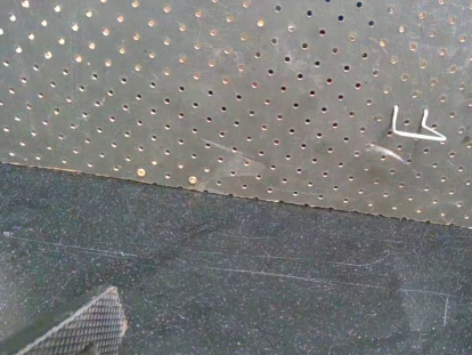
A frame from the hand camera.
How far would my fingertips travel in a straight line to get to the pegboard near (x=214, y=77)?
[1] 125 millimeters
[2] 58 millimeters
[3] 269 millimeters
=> 3
